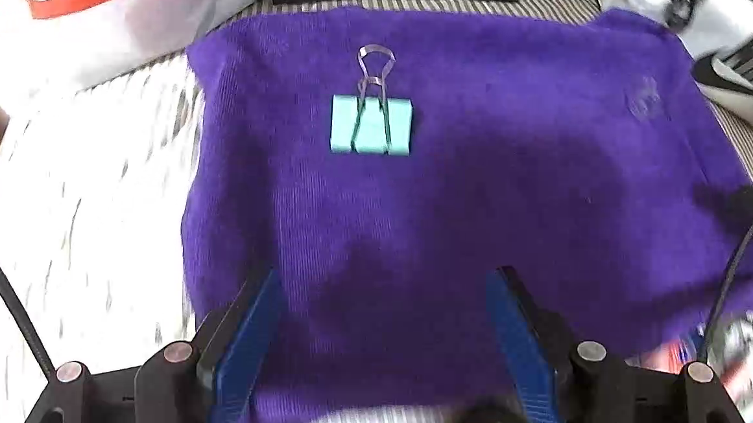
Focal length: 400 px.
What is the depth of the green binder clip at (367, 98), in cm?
21.1
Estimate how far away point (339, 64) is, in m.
0.231
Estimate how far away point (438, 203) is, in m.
0.199
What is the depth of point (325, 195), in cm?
19.7
